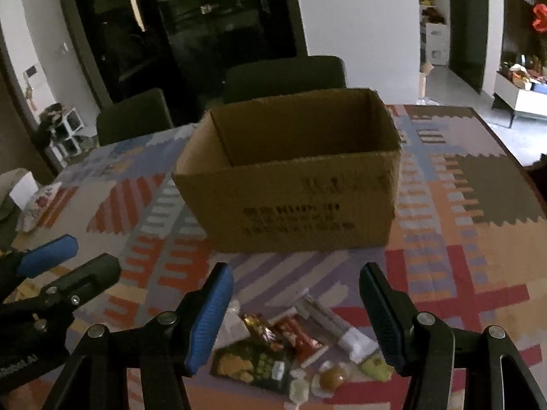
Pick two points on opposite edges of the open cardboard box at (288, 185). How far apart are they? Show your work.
True span: about 20.7 cm
Opposite edges: (283, 95), (292, 251)
Apparent span = sqrt((292 - 283)^2 + (251 - 95)^2) = 156 px
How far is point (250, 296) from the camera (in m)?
0.302
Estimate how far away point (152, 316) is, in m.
0.293
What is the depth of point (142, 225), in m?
0.425
